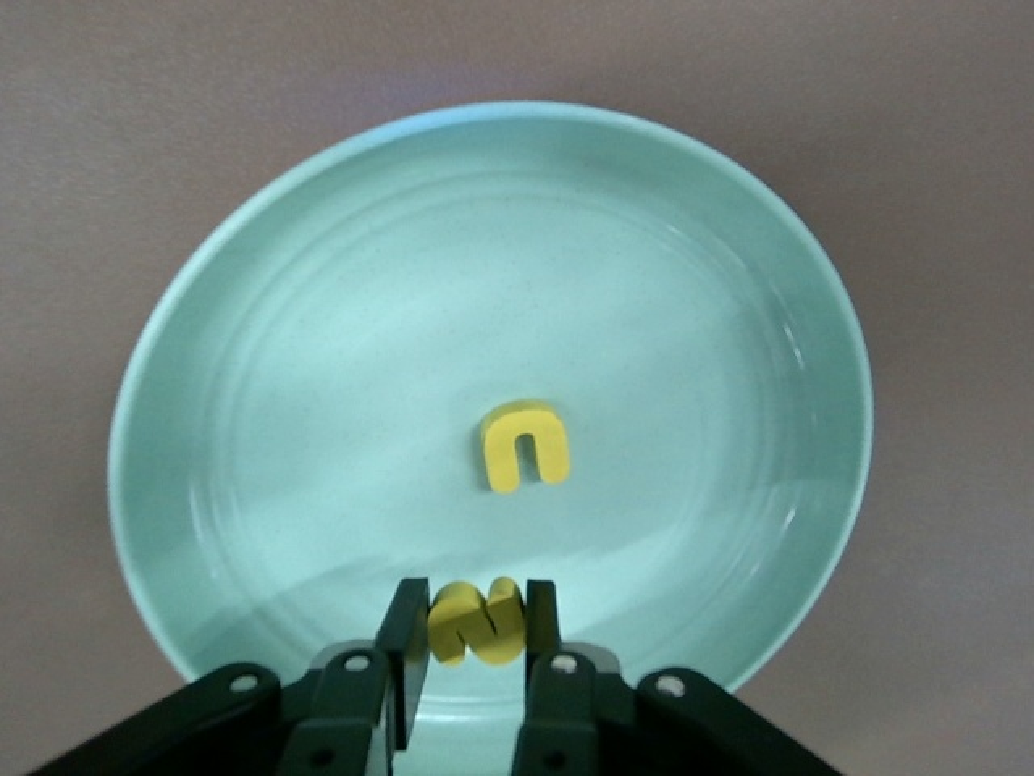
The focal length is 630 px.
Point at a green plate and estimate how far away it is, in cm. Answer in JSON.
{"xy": [323, 324], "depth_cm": 15.8}
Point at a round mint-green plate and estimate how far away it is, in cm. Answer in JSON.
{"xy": [776, 290], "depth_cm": 16.3}
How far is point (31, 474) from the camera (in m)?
0.165
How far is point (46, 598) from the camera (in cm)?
17.8
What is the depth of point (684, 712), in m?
0.102
